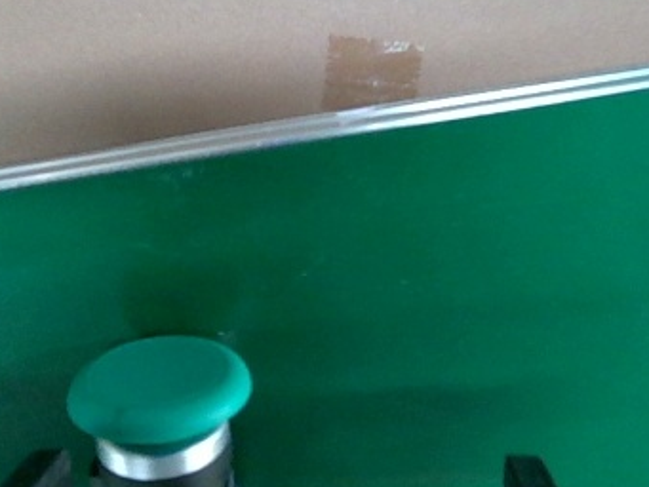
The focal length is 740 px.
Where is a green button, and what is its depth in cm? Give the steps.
Position in the image: (157, 389)
Opposite edges: (69, 390), (250, 390)
Size in pixels = 250 - 69 = 181 px
Physical size ≈ 3.8 cm
Depth = focal length × physical size / size in pixels = 740 × 3.8 / 181 = 15.5 cm
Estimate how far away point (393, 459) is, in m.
0.19
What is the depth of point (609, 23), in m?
0.23
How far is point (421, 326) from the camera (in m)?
0.18
